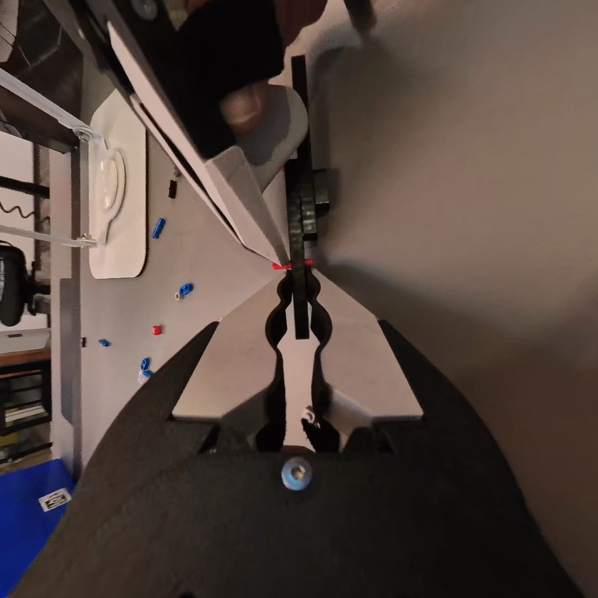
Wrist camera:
the stubby red plastic bush at x=156, y=330 or the spot at pixel x=310, y=95 farther away: the stubby red plastic bush at x=156, y=330
the white rounded-corner plastic tray at x=129, y=252 to the smooth grey table at x=200, y=291 dist: 0.137 m
the spot at pixel x=122, y=577 camera range: 0.038 m
the long black studless beam at x=300, y=317 camera distance: 0.140 m
camera depth of the smooth grey table at x=200, y=291: 0.219 m
